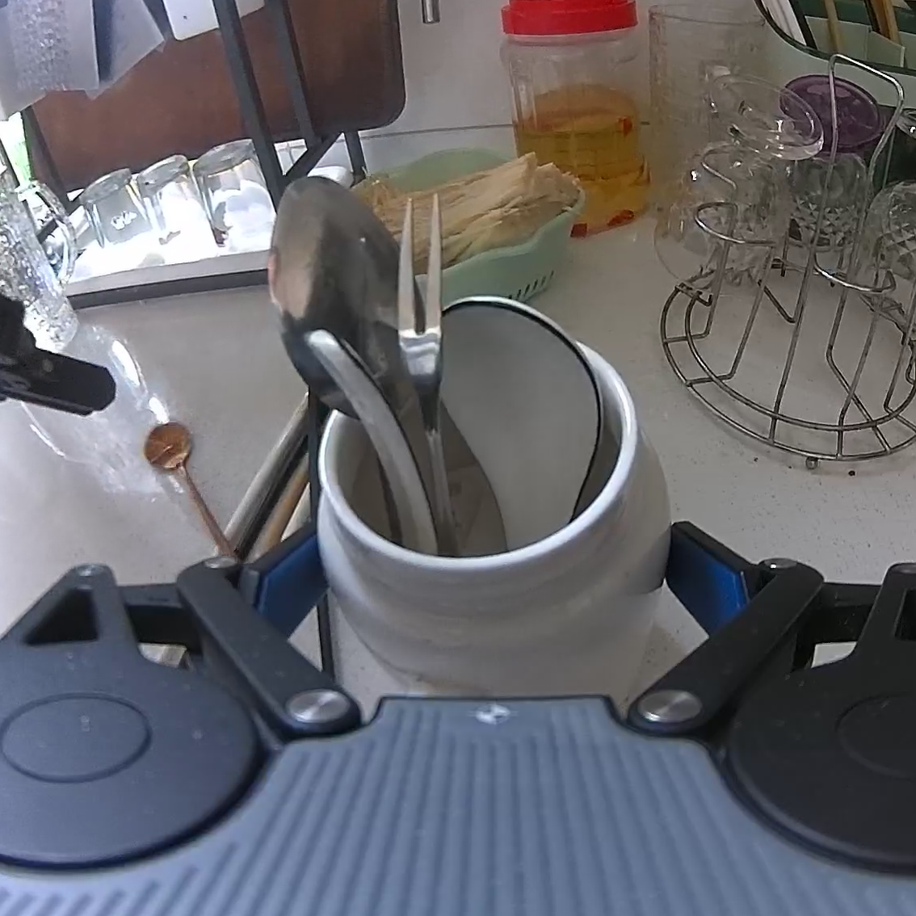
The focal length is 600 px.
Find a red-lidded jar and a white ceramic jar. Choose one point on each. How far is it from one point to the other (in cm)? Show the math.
Red-lidded jar: at (569, 52), depth ≈ 33.9 cm
White ceramic jar: at (547, 618), depth ≈ 9.7 cm
Offset across the image ≈ 25.7 cm
Depth offset = 33.9 − 9.7 = 24.2 cm
Distance = √(offset across the image² + depth offset²) = √(25.7² + 24.2²) = 35.3 cm
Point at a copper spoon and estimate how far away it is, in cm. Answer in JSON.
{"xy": [170, 439], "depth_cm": 30.8}
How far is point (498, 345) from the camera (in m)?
0.125
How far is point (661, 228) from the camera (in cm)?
40.4
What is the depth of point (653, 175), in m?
0.413
